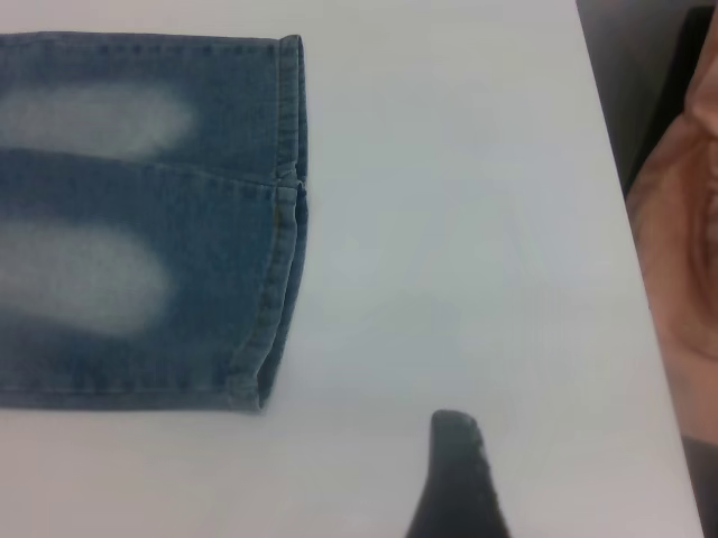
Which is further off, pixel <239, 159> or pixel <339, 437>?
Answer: pixel <239, 159>
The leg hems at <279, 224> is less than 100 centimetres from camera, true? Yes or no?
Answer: Yes.
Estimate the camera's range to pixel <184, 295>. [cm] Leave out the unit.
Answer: 46.5
